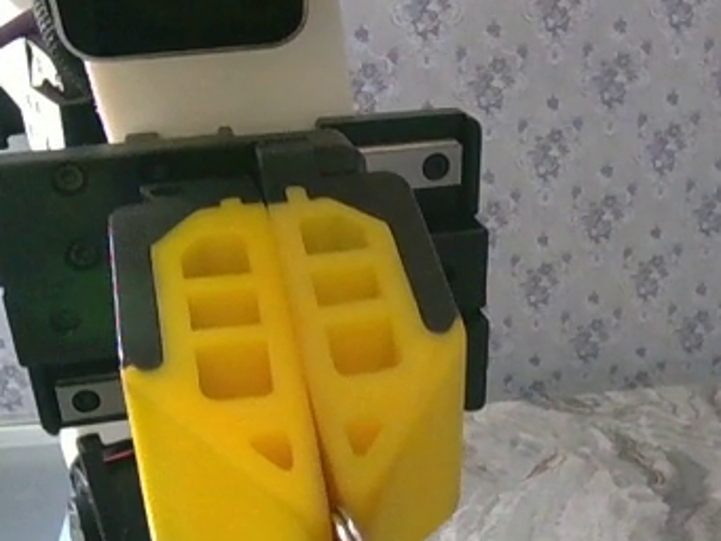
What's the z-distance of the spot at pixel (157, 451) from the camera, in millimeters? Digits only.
112
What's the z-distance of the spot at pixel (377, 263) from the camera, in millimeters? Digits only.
133
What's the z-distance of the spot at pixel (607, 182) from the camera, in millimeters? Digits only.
794
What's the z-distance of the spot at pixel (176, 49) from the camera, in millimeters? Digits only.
152
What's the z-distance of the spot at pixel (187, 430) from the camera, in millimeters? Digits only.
107
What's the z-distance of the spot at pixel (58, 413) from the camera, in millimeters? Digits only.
177
